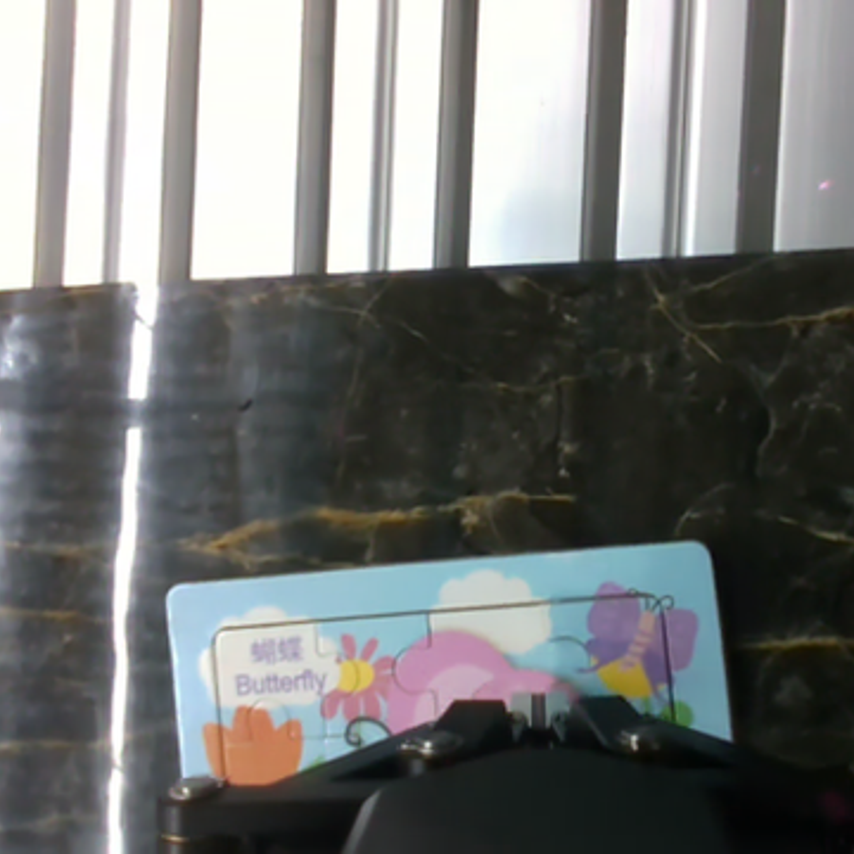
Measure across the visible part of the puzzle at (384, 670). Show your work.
Actual span ≈ 14.6 cm
Edges: (175, 688), (717, 642)
Apparent span = √((717 − 175)² + (688 − 642)²) = 544 px
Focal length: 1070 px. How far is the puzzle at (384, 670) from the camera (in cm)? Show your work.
Depth = focal length × actual span / apparent span = 1070 × 14.6 / 544 = 28.7 cm
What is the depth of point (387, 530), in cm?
28.5
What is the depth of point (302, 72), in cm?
29.4
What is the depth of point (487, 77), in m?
0.283
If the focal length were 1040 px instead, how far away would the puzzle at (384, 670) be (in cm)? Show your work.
Depth = focal length × actual span / apparent span = 1040 × 14.6 / 544 = 27.9 cm
